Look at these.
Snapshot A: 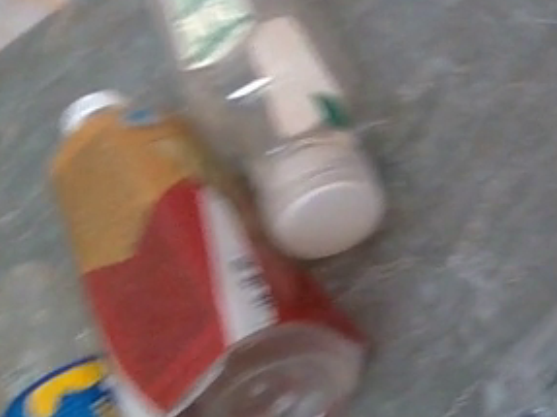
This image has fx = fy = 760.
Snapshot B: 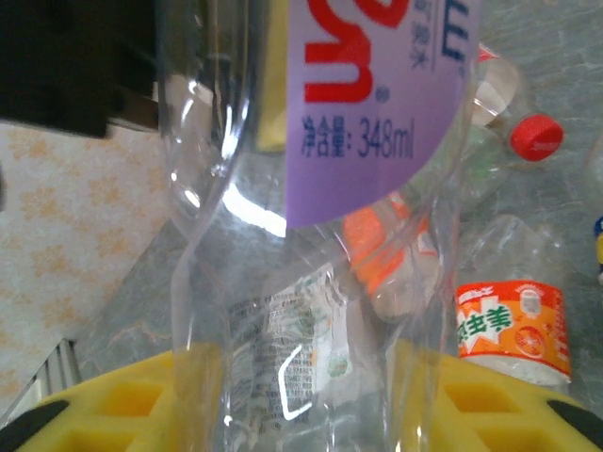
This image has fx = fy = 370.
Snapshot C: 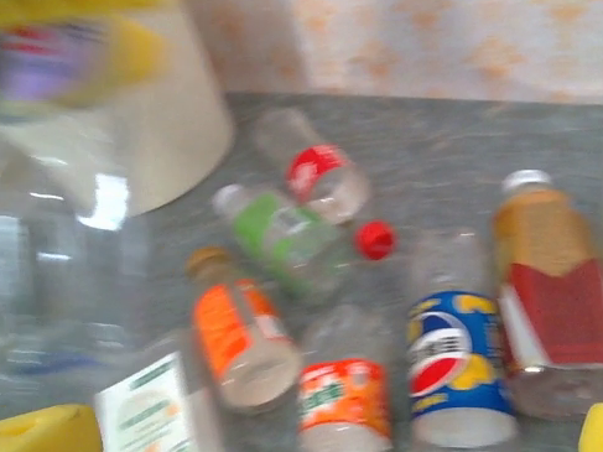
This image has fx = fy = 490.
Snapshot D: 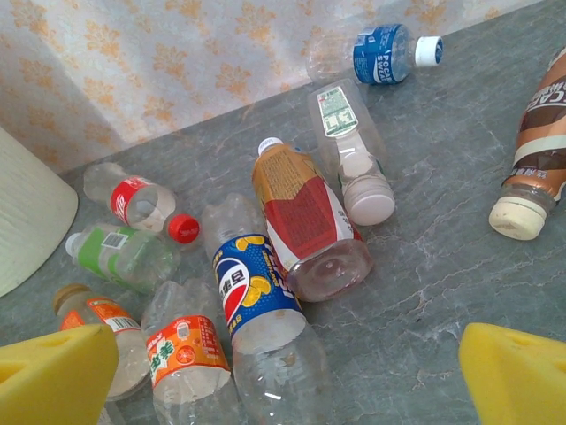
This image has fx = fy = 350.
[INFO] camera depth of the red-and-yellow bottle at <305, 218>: 26 centimeters
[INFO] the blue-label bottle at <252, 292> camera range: 25 centimeters
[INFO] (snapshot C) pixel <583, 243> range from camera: 29 centimeters
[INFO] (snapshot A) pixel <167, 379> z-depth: 23 centimeters
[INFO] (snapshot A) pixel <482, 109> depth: 28 centimeters
